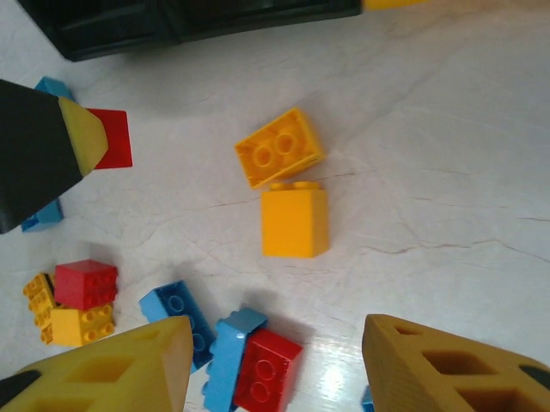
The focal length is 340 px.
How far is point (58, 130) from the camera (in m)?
0.14
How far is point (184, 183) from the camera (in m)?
0.26
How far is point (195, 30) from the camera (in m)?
0.21
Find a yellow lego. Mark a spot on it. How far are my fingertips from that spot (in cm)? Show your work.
Where the fingertips would meet: pixel (276, 334), depth ≈ 9.3 cm
Yellow lego: pixel (285, 148), depth ≈ 20.5 cm
Forward = object depth - fingertip depth = 20.5 - 9.3 = 11.2 cm
Right of the fingertips ≈ 0.7 cm
Down from the fingertips ≈ -7.1 cm
Total distance = √(forward² + right² + down²) = √(11.2² + 0.7² + (-7.1)²) = 13.3 cm
